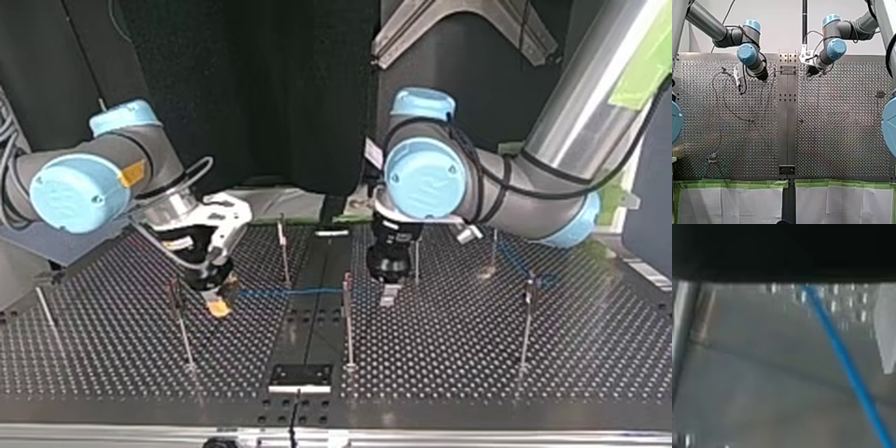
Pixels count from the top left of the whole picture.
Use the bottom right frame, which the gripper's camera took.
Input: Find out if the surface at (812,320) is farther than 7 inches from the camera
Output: yes
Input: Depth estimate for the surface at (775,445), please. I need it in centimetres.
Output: 29.4 centimetres
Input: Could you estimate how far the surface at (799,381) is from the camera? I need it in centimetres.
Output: 33.2 centimetres
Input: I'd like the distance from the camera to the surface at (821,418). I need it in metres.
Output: 0.316 metres
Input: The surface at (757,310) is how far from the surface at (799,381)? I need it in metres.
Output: 0.059 metres
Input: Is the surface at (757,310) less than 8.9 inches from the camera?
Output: no
